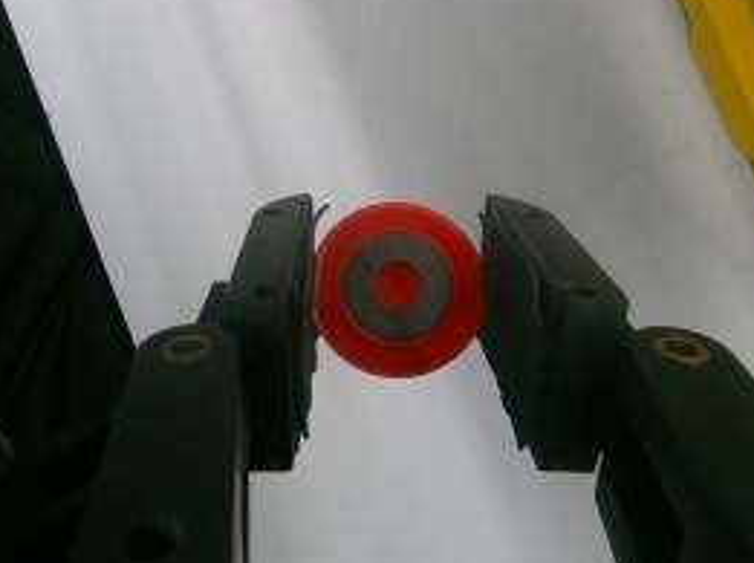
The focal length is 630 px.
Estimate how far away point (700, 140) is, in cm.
27.1
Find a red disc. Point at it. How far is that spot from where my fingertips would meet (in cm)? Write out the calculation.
Where the fingertips would meet: pixel (398, 270), depth ≈ 11.2 cm
Red disc: pixel (388, 356), depth ≈ 8.6 cm
Forward = object depth - fingertip depth = 8.6 - 11.2 = -2.6 cm
Right of the fingertips ≈ -0.3 cm
Down from the fingertips ≈ 1.0 cm
Distance = √(forward² + right² + down²) = √((-2.6)² + (-0.3)² + 1.0²) = 2.8 cm
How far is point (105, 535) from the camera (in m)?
0.047
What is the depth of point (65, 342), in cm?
34.9
